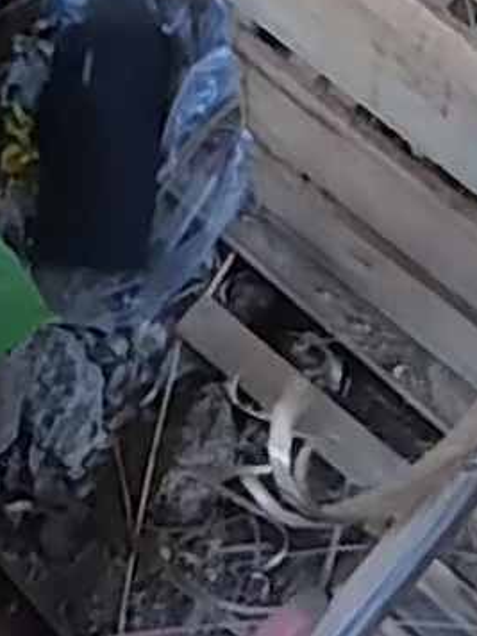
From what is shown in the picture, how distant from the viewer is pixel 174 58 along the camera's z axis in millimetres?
717

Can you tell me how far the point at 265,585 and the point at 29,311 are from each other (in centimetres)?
30.4

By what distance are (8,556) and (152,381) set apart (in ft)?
0.46

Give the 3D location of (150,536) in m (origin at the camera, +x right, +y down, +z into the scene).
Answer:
(-0.054, 0.137, 0.687)

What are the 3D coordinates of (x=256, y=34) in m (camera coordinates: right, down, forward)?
(0.008, -0.126, 0.494)

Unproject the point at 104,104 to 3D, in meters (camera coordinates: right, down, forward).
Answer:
(-0.088, -0.141, 0.742)

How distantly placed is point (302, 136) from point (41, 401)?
0.27 metres

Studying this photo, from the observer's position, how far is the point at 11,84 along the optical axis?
2.363ft

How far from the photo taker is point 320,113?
49.7 cm

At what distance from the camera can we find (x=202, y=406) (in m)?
0.71

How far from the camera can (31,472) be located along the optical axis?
0.70 metres

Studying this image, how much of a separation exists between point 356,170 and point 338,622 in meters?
0.29

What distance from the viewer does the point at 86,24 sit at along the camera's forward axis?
0.74 metres

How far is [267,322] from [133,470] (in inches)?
5.18

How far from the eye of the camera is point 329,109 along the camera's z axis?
0.49 m

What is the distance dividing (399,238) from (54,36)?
0.33 meters

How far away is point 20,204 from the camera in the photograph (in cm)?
73.8

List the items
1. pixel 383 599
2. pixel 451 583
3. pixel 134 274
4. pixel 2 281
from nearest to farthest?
pixel 383 599 → pixel 2 281 → pixel 451 583 → pixel 134 274

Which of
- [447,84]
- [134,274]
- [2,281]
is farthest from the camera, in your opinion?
[134,274]

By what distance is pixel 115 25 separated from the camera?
0.74 meters

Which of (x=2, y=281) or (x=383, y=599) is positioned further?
(x=2, y=281)

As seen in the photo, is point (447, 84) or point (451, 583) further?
point (451, 583)

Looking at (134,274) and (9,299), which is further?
(134,274)
